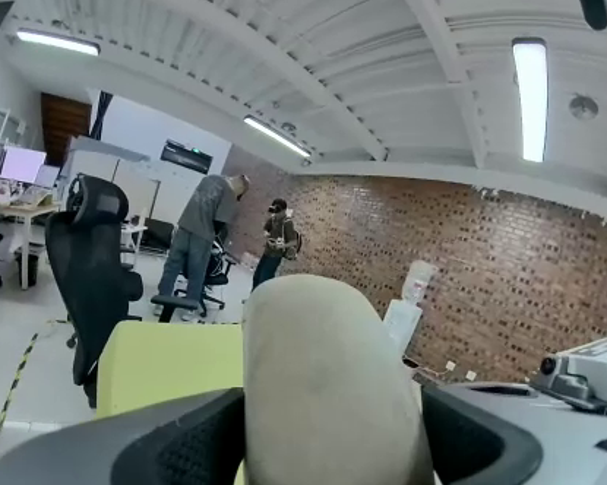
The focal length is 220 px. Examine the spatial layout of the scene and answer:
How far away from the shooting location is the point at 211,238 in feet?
6.931

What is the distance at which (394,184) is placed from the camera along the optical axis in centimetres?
304.5

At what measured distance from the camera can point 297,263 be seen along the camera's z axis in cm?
406.3

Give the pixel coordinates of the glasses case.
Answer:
(334,457)

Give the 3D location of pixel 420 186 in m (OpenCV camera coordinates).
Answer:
(1.533, -0.805, 2.733)

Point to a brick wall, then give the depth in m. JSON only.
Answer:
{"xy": [521, 282], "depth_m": 1.567}

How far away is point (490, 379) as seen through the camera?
147.5 centimetres

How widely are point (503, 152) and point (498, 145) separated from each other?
5.52 inches

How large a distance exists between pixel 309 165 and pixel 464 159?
296.4cm

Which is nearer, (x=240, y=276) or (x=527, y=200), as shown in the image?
(x=527, y=200)

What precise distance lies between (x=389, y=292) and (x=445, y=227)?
107.6 centimetres

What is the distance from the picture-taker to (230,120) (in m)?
3.745

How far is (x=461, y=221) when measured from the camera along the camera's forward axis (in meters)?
2.212

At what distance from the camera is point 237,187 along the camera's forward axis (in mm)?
2180

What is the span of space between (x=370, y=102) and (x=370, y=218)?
1.539 meters

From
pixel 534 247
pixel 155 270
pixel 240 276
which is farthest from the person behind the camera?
pixel 240 276

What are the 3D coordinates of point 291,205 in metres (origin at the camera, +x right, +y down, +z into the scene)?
(-0.247, -0.781, 4.687)

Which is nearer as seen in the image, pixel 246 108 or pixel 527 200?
pixel 527 200

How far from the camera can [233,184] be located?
2.160m
